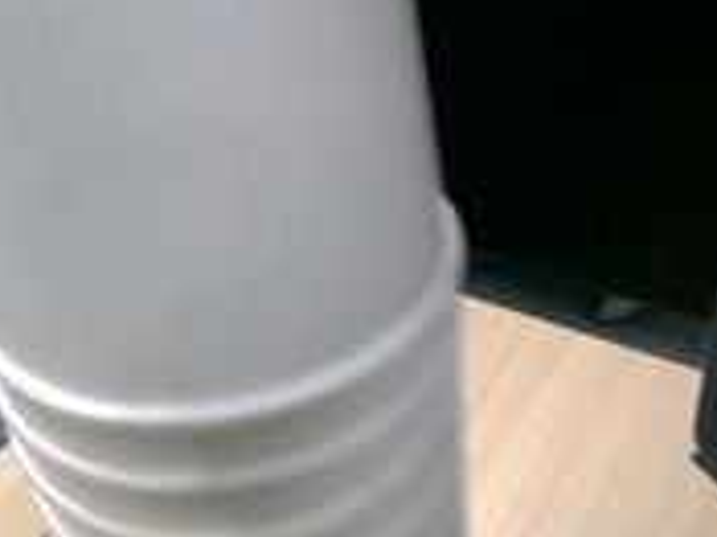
Which is the more distant of the spot at (x=424, y=432) and the spot at (x=710, y=534)?
=> The spot at (x=710, y=534).
Find the depth of the spot at (x=325, y=346). Report lengths in cm.
=> Around 13.0 cm.
Distance, the spot at (x=354, y=346) to the spot at (x=51, y=502), in cm?
=> Around 6.2 cm.
Please identify which of the spot at (x=354, y=346) and the spot at (x=198, y=63) is nearest the camera.
=> The spot at (x=198, y=63).
For this image, determine the depth of the spot at (x=276, y=428). Report lengths in cm.
=> Around 13.1 cm.
